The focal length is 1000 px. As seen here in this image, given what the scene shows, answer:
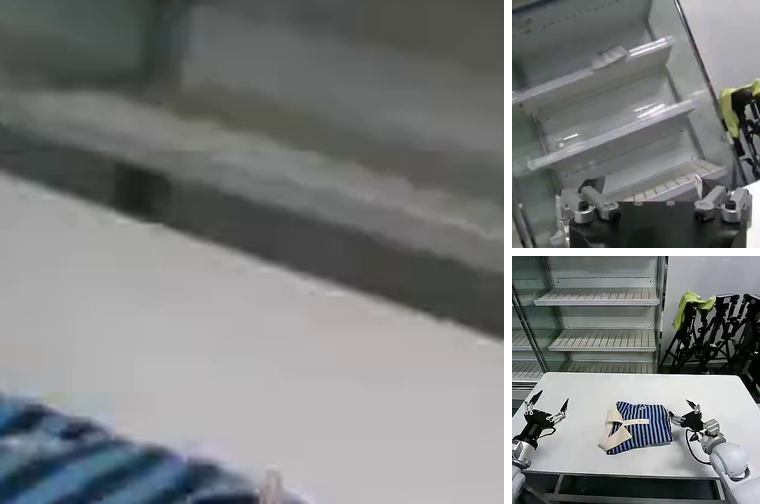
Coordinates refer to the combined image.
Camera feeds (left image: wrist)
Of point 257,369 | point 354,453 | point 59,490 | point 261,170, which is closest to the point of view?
point 59,490

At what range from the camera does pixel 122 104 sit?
1.423 m

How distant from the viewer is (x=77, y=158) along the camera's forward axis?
1.560 metres

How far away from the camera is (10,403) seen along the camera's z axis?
404 mm

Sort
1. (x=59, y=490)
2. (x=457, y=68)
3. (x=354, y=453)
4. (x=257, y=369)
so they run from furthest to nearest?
(x=457, y=68), (x=257, y=369), (x=354, y=453), (x=59, y=490)

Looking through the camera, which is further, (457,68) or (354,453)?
(457,68)

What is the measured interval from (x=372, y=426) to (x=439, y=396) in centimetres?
5.4

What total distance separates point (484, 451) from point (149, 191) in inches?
50.33

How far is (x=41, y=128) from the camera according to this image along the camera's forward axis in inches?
52.16

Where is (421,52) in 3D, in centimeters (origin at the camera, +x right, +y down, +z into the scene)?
(24.1, -28.3, 141.5)

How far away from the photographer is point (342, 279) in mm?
1495

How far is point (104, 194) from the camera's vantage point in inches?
65.08

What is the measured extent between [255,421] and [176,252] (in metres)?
0.228

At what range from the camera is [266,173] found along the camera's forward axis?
1.148m

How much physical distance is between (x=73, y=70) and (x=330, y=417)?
3.772 ft

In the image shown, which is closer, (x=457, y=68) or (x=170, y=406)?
(x=170, y=406)

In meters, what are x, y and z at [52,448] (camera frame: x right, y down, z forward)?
(-0.067, 0.069, 0.368)

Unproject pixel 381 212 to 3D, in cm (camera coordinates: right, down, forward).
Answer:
(14.0, -4.2, 107.0)

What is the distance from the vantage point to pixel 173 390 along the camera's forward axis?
0.454 meters

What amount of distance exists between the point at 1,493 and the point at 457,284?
111.7cm

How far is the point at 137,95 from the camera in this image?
4.884ft

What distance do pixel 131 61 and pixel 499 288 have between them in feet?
2.156

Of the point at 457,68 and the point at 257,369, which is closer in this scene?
the point at 257,369
